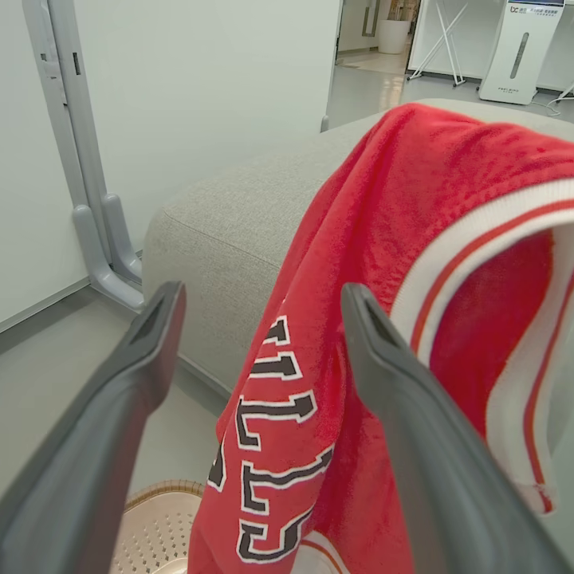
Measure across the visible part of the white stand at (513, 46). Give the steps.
Real size ≈ 35.4 cm
Endpoints: (495, 41), (544, 56)
Size in the image = √((544 - 495)² + (56 - 41)²) = 51 px
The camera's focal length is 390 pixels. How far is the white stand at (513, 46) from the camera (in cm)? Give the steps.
Distance = focal length × real size / size in the image = 390 × 35.4 / 51 = 270.7 cm
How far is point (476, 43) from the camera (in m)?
3.251
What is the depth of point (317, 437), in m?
0.142
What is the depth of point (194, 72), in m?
0.862
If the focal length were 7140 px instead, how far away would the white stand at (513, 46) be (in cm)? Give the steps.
Distance = focal length × real size / size in the image = 7140 × 35.4 / 51 = 4956.0 cm
